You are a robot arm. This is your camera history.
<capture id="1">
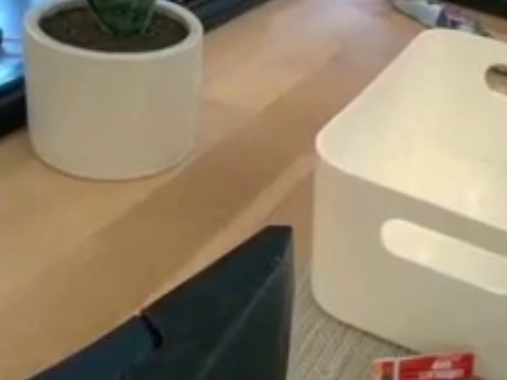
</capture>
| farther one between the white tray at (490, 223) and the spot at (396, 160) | the spot at (396, 160) |
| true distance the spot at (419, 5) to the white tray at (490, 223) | 46cm |
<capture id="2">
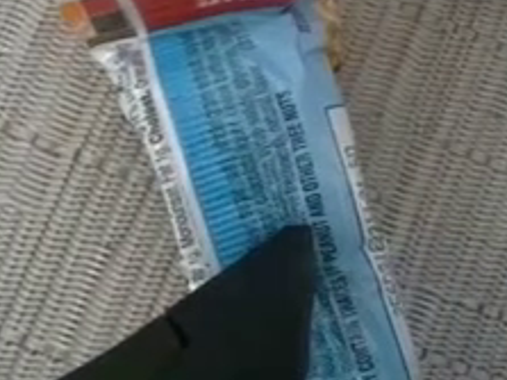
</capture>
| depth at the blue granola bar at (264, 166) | 11cm |
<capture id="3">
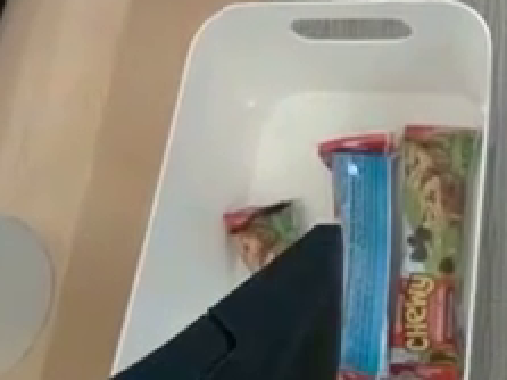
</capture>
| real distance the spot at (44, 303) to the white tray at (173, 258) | 12cm |
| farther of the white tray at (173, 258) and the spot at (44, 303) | the spot at (44, 303) |
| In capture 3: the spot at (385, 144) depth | 36cm |
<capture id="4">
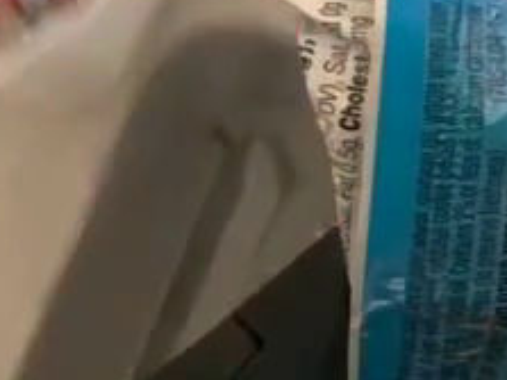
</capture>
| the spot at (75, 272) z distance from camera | 29cm |
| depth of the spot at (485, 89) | 7cm |
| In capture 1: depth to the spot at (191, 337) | 7cm |
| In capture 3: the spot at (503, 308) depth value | 34cm |
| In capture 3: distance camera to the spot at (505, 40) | 38cm |
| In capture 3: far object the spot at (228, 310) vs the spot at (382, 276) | the spot at (382, 276) |
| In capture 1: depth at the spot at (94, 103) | 39cm |
